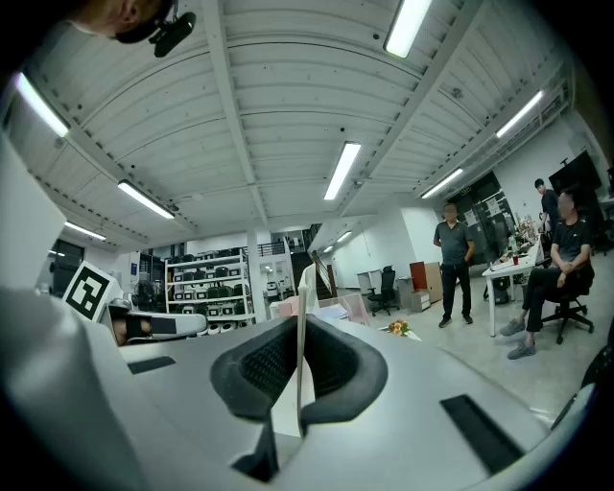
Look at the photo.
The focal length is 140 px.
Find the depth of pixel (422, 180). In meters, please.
2.87
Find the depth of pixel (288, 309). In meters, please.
0.61
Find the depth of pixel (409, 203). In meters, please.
3.28
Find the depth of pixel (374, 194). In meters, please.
3.33
